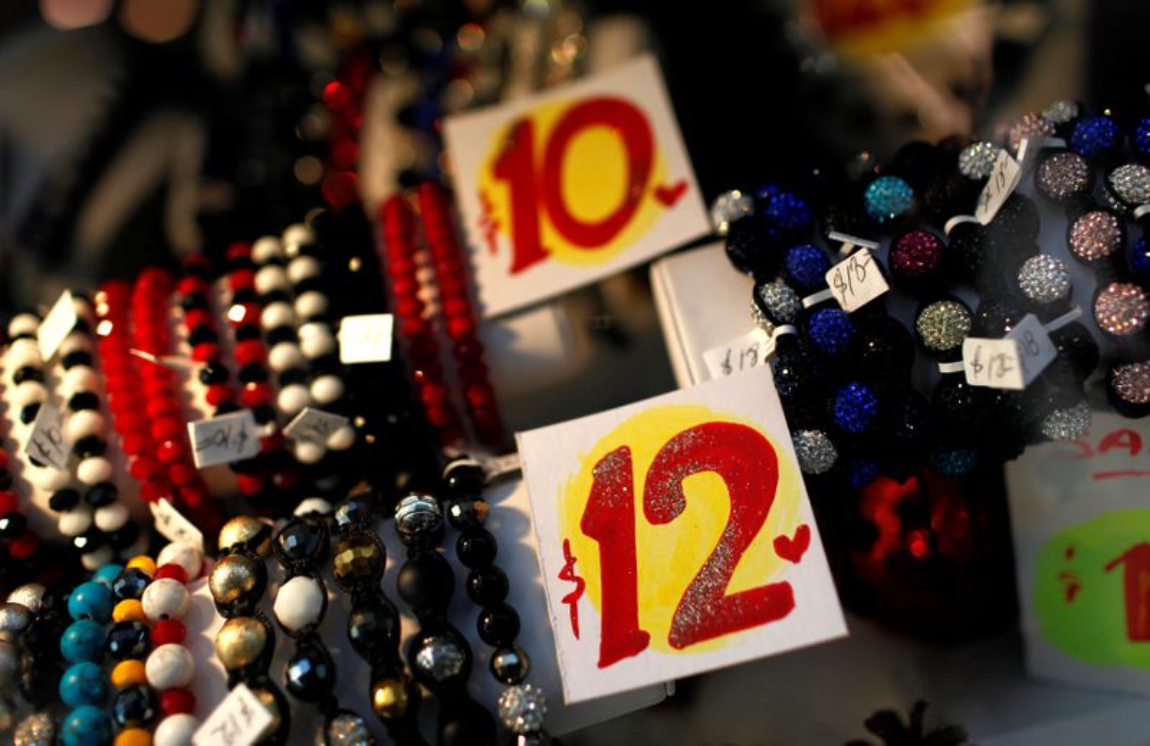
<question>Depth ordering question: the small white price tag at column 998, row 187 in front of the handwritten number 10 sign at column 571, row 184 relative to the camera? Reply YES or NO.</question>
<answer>YES</answer>
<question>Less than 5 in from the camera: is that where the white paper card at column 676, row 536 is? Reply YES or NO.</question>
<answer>NO</answer>
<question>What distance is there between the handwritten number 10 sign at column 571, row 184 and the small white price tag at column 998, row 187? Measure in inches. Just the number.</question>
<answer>4.8</answer>
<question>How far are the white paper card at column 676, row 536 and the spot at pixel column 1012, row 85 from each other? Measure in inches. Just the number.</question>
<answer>8.1</answer>
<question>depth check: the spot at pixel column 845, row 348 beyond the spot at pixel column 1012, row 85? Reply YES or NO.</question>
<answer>NO</answer>
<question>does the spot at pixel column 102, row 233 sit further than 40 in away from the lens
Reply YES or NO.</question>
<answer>NO</answer>
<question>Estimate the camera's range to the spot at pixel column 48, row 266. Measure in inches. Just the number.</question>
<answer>16.2</answer>
